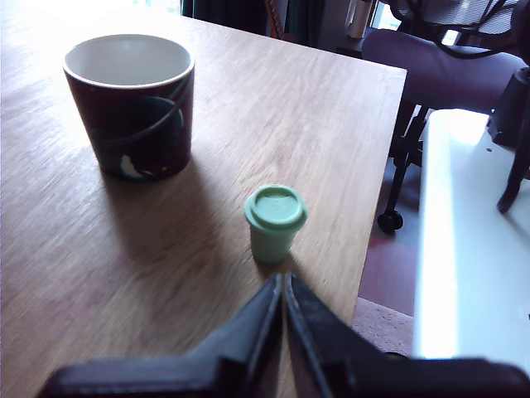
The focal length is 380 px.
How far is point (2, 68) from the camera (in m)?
0.376
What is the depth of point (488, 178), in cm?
31.9
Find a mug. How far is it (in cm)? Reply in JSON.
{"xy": [131, 104], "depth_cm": 22.7}
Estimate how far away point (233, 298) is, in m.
0.215
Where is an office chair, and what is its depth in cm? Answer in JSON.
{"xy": [451, 58], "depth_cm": 121.4}
